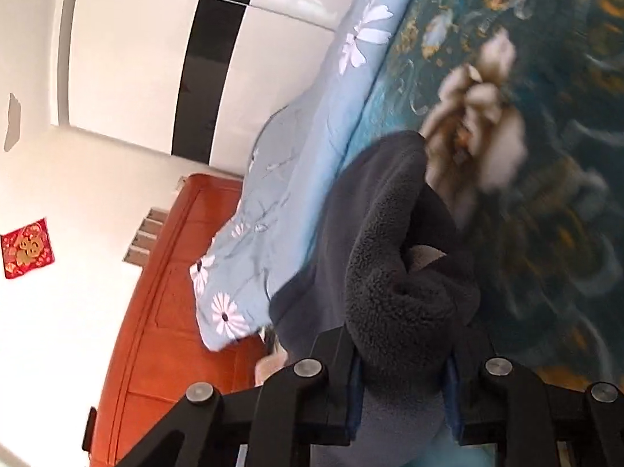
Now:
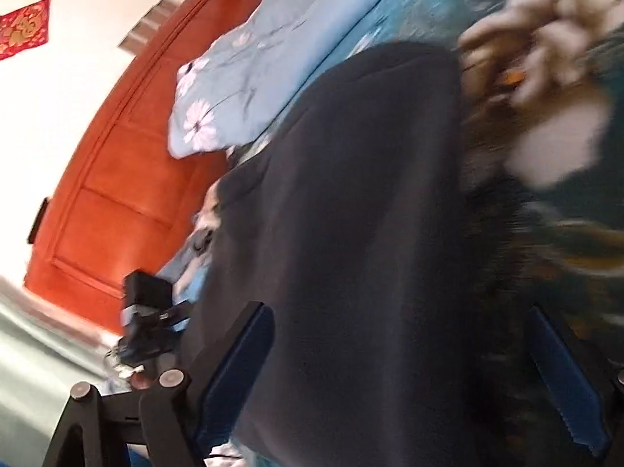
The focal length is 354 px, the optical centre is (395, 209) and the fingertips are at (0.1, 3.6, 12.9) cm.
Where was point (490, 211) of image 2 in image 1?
[485, 223]
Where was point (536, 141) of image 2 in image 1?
[491, 163]
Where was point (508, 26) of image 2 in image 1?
[447, 110]
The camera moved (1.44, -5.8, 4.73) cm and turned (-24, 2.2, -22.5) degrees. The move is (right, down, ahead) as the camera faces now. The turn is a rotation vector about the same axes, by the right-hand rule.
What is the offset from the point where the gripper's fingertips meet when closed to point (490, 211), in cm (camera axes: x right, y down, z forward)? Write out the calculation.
Match in image 1: (485, 223)
Lens distortion: small
With the camera's turn undone = (485, 223) rotated by (24, -2.2, 22.5) degrees = (492, 106)
Disparity in y = 106 - 211 = -105 px
Pixels from centre = 106 - 209 = -103 px
Depth = (focal length × move down - pixels from centre × move ahead) / disparity = (354 × (-5.8) - (-103) × 4.73) / (-105) = (-2053.2 - (-487.19)) / (-105) = -1566.01 / (-105) = 14.9 cm
Right of the camera = (x - centre x) × depth / focal length = (490 - 395) × 14.9 / 354 = 4.0 cm
Down from the camera = (y - centre y) × depth / focal length = (211 - 209) × 14.9 / 354 = 0.1 cm
From the fingertips = (right, down, depth) - fingertips = (4.0, 0.1, 14.9) - (0.1, 3.6, 12.9) = (3.9, -3.5, 2.0) cm
If I closed now, would that point be between the fingertips? no
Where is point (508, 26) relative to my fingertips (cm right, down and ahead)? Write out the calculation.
Match in image 1: (447, 110)
Lens distortion: too large to triangulate
Estimated depth ≈ 19.6 cm
Right of the camera ≈ 7.2 cm
Down from the camera ≈ -11.7 cm
From the fingertips = (right, down, depth) - fingertips = (7.2, -11.7, 19.6) - (0.1, 3.6, 12.9) = (7.1, -15.3, 6.7) cm
If I closed now, would that point be between the fingertips? no
